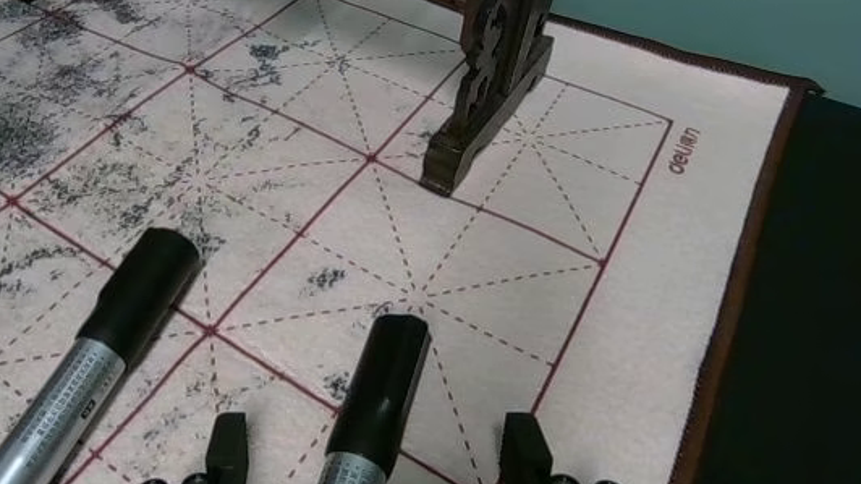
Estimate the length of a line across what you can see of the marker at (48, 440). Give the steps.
Physical size ≈ 1.6 cm
Endpoints: (20, 421), (68, 454)
Size in the image = sqrt((68 - 20)^2 + (454 - 421)^2) = 58 px
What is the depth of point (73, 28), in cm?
32.0
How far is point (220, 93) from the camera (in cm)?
28.8
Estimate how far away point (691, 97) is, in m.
0.295
